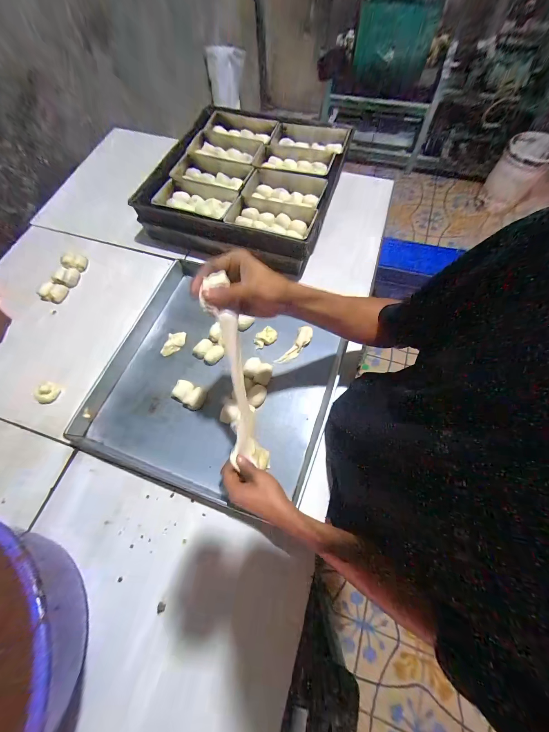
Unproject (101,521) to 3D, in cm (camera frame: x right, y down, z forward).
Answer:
(-30.8, 27.8, 44.5)

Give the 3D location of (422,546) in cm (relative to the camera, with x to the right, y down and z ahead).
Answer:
(21.5, 26.1, 36.1)

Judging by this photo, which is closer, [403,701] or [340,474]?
[340,474]

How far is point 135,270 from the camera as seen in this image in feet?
2.035

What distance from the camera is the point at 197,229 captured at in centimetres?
62.3

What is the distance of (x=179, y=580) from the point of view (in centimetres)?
41.3

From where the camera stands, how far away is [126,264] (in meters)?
0.618

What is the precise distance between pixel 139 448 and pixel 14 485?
0.236m

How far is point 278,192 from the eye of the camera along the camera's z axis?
2.109 feet

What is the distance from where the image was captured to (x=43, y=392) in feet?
1.721

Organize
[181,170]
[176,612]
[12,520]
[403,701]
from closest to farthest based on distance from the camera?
[176,612]
[12,520]
[181,170]
[403,701]

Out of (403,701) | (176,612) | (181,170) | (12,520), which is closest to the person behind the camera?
(176,612)

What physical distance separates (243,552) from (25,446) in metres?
0.480

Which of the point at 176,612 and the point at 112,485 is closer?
the point at 176,612

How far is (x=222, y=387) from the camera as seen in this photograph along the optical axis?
1.714 feet

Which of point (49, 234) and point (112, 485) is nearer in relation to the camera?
point (112, 485)

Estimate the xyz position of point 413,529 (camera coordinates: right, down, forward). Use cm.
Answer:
(21.1, 24.8, 37.8)

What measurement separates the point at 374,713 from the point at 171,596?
1280 mm

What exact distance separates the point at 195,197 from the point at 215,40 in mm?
1471

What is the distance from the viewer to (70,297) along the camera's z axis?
622 millimetres

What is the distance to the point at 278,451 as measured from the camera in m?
0.485

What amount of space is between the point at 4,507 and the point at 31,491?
0.046 metres

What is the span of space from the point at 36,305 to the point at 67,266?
12.5 centimetres
